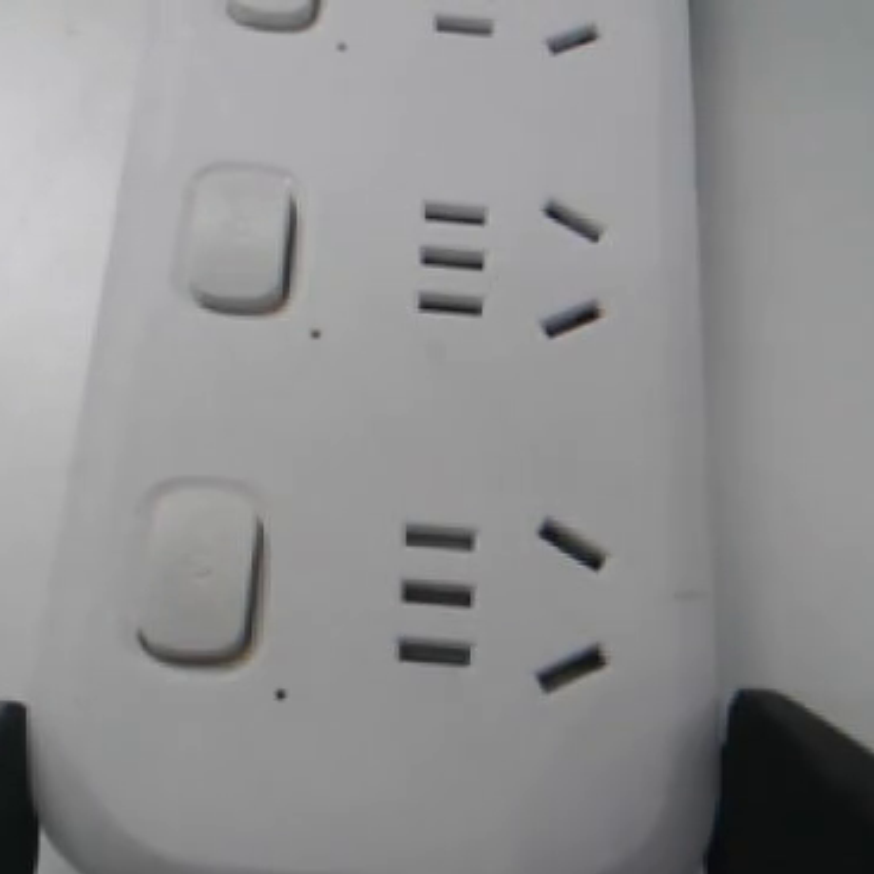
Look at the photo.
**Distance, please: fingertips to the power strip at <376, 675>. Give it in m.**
0.022

